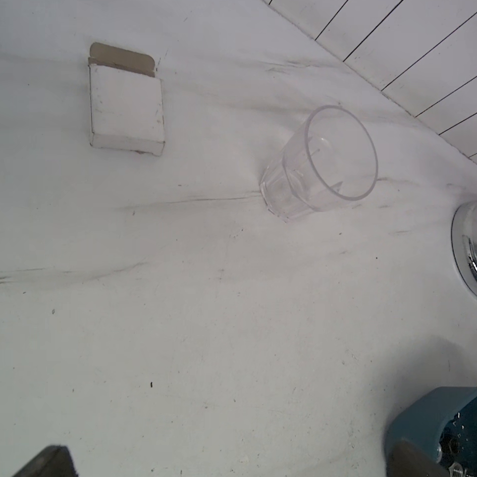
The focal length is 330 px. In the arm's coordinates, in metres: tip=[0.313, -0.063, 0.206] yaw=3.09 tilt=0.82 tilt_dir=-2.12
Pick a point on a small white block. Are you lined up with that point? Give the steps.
Small white block: at (126, 94)
Going straight down, the gripper lands at: (106, 388)
Error right in the picture ≈ -0.004 m
Error up in the picture ≈ 0.228 m
Picture right, in the arm's axes = (cos(yaw), sin(yaw)) = (cos(3.09), sin(3.09)) = (-0.999, 0.052)
Picture up, in the arm's axes = (-sin(yaw), cos(yaw)) = (-0.052, -0.999)
Move = error right × picture right + error up × picture up = -0.004 × (-0.999, 0.052) + 0.228 × (-0.052, -0.999) = (-0.008, -0.228) m
Target = tip + move = (0.313, -0.063) + (-0.008, -0.228) = (0.305, -0.291) m
Length of the move = √((-0.008)² + (-0.228)²) = 0.228 m
Lined up (within 0.02 m)? 0.228 ≥ 0.02, so no
